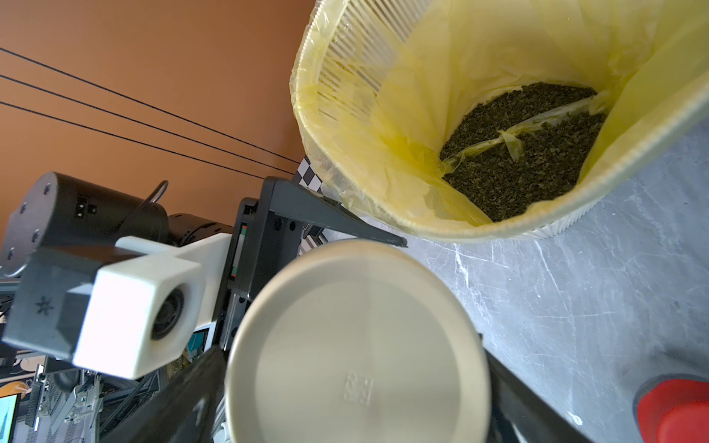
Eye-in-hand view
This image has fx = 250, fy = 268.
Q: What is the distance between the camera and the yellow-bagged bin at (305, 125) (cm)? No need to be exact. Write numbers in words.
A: twenty-one centimetres
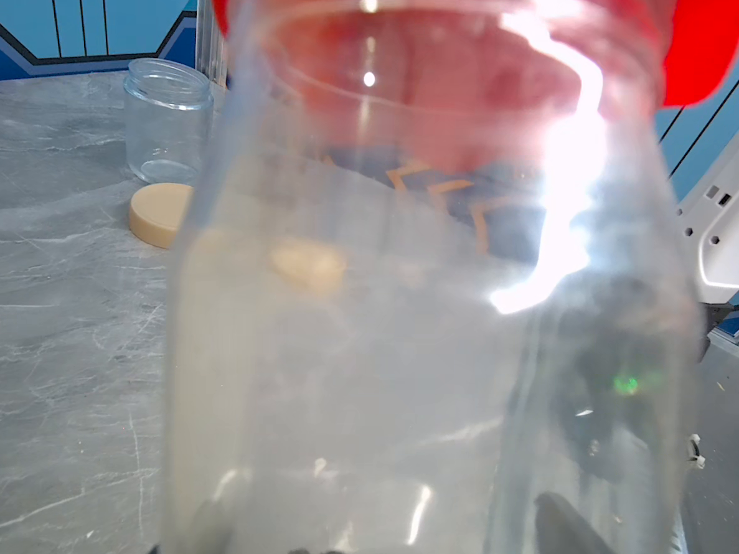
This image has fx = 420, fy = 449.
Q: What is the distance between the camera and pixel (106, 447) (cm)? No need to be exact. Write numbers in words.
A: twenty-five centimetres
